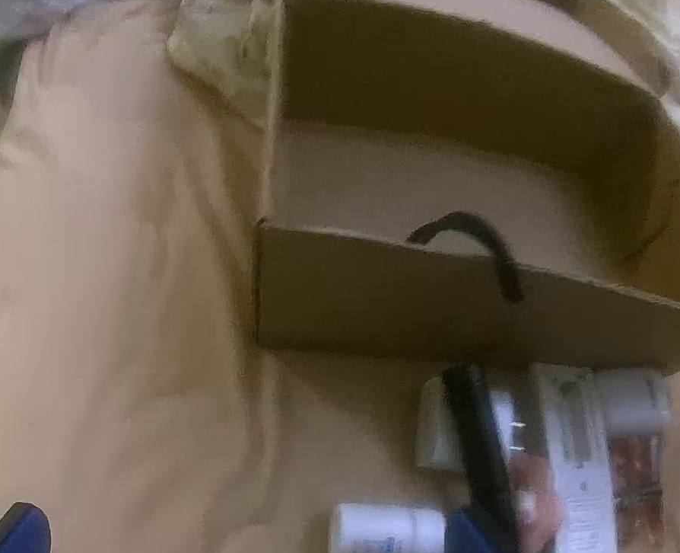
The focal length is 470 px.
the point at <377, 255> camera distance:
16 centimetres
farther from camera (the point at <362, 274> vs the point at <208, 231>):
the point at <208, 231>
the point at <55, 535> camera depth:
16 centimetres
